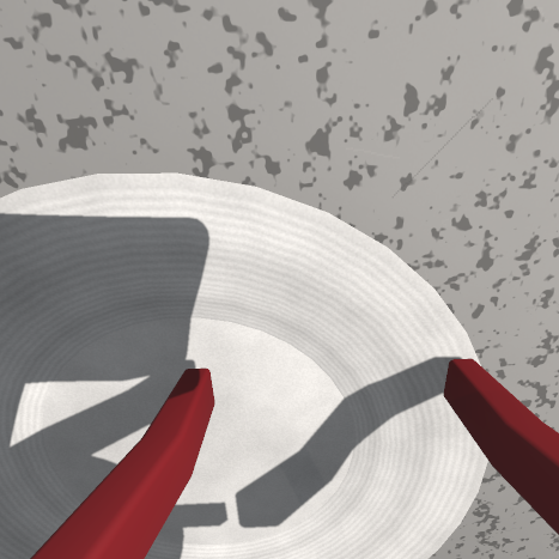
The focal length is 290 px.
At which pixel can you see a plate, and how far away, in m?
(285,353), 0.103 m

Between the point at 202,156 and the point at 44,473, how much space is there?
13.9 centimetres

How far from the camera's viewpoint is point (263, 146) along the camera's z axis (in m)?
0.082

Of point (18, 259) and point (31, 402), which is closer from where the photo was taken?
point (18, 259)

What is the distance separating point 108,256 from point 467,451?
0.441 feet

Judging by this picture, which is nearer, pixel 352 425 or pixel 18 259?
pixel 18 259

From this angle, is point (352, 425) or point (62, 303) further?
point (352, 425)

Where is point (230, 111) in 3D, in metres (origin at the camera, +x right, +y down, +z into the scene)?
(-0.013, -0.046, 0.079)

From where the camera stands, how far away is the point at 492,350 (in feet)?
0.348

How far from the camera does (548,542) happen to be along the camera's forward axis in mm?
149

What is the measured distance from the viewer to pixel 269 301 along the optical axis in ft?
0.293

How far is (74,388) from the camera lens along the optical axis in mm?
109

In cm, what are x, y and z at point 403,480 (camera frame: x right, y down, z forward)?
(5.0, 8.0, 11.6)

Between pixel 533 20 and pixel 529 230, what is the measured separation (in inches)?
2.20

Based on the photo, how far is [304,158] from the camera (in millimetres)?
83

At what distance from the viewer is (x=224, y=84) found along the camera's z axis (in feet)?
0.252

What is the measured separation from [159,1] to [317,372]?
0.115 m

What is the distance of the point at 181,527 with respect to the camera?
13.8 centimetres
